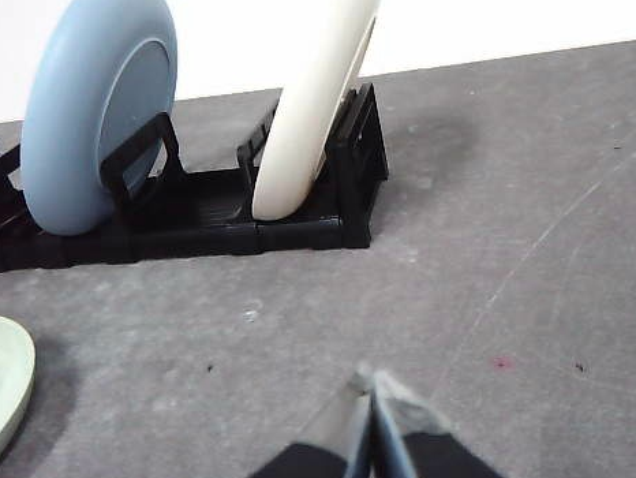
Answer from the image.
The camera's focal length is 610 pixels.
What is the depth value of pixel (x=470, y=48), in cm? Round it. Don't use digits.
Seventy-one centimetres

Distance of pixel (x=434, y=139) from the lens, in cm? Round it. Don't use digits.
Fifty-six centimetres

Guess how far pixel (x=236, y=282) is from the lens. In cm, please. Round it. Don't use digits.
Forty-two centimetres

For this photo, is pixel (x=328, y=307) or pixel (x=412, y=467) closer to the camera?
Pixel (x=412, y=467)

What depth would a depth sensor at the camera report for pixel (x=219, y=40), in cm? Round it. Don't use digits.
Seventy-seven centimetres

